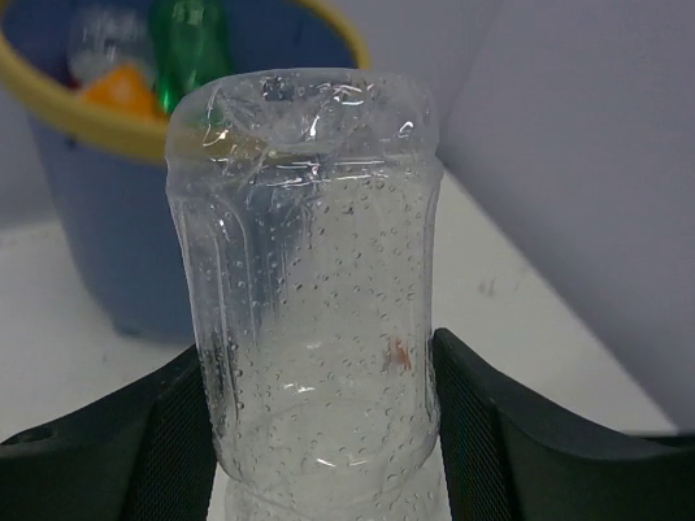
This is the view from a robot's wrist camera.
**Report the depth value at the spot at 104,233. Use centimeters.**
~33.0 centimeters

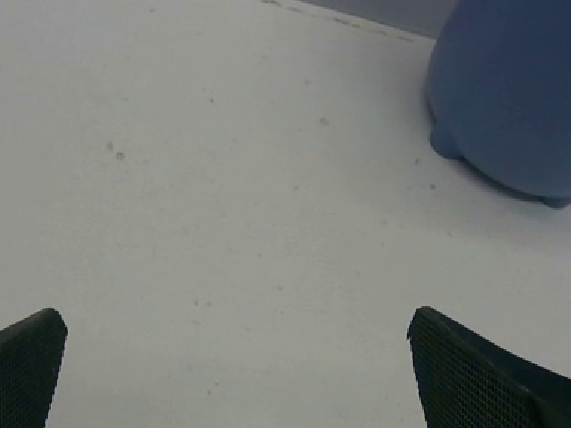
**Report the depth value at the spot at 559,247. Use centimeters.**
~51.5 centimeters

